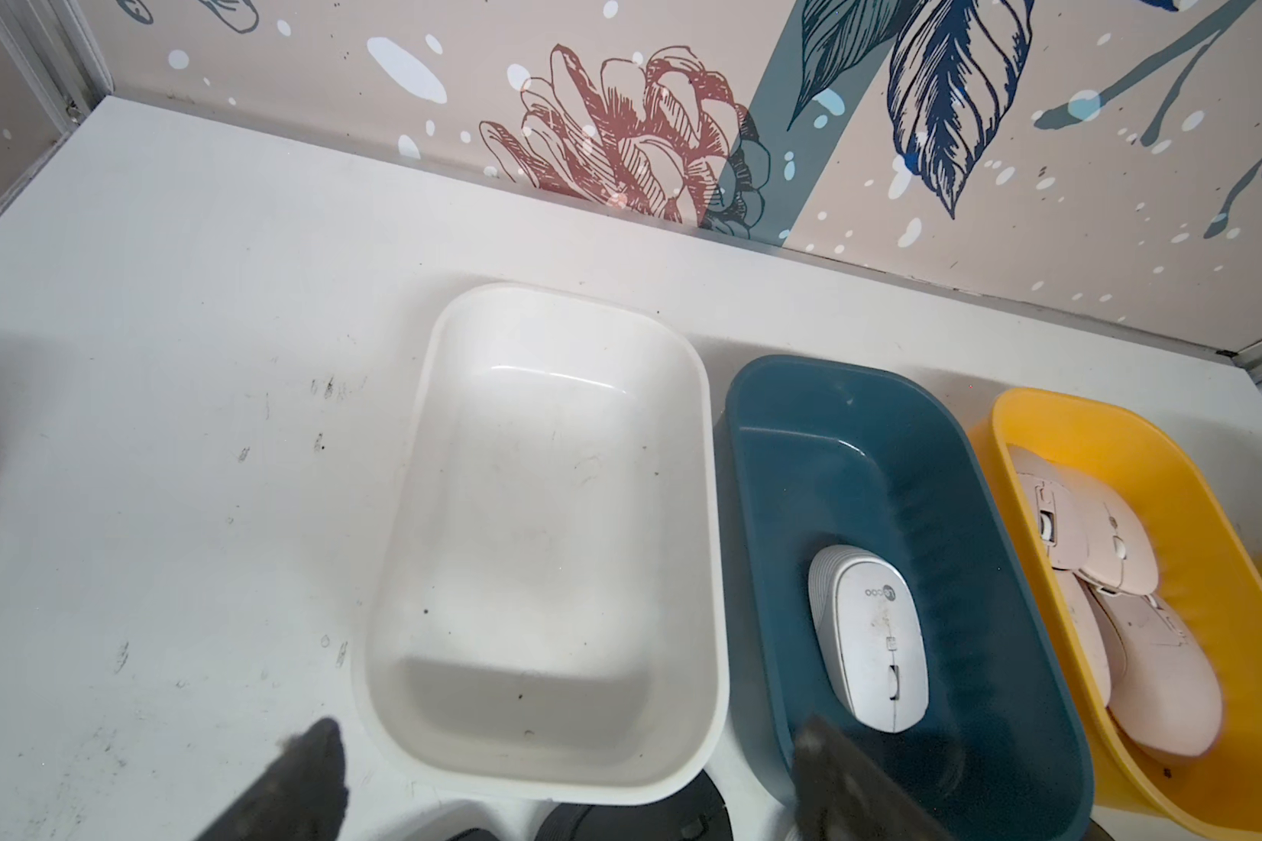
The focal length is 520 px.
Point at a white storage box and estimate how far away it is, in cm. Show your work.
Pixel: (541, 663)
Opposite edges: (513, 795), (626, 311)
Span in the image = sqrt((626 - 513)^2 + (795 - 311)^2) = 497 px
Physical span ≈ 24.9 cm
Distance = focal length * physical span / span in the image = 520 * 24.9 / 497 = 26.1 cm
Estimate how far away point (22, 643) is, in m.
0.24
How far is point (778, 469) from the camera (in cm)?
36.2
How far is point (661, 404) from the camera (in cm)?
34.4
